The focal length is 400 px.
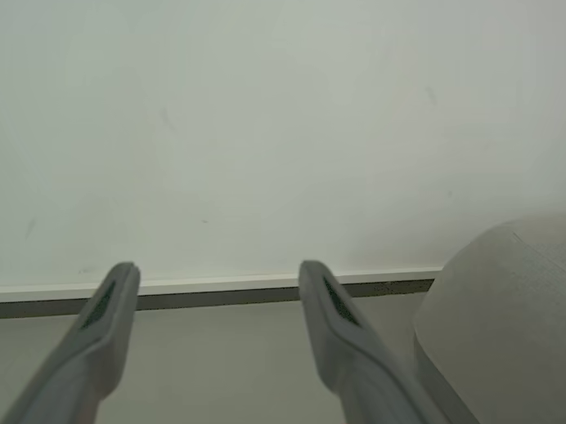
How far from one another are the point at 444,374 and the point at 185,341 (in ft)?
1.36

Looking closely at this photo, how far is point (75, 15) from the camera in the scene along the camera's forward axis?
1.529 ft

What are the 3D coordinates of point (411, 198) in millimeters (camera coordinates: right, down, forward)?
(239, -23, 815)

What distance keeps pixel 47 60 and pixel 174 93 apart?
0.17 meters

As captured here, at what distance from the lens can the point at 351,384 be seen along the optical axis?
77 mm

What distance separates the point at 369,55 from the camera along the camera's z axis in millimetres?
636

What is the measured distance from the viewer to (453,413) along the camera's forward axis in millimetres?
609

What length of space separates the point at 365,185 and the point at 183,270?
0.36 metres

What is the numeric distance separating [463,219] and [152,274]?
0.64 meters

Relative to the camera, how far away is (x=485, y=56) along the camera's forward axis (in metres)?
0.71

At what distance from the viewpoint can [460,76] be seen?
0.71 meters

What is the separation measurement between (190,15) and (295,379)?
22.85 inches

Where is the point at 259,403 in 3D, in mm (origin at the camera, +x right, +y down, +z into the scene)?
(-35, 304, 621)

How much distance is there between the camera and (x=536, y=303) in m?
0.51

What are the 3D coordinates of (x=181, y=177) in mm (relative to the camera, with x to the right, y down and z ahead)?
(-158, -55, 622)

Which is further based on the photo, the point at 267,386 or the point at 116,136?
the point at 267,386

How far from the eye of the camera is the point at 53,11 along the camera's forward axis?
0.45m

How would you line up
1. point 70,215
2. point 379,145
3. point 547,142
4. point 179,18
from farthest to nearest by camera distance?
1. point 547,142
2. point 379,145
3. point 70,215
4. point 179,18

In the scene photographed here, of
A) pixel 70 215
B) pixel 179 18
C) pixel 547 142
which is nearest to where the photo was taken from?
pixel 179 18

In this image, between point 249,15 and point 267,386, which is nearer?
point 249,15

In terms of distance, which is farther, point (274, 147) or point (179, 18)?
point (274, 147)

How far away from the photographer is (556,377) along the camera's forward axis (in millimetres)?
477
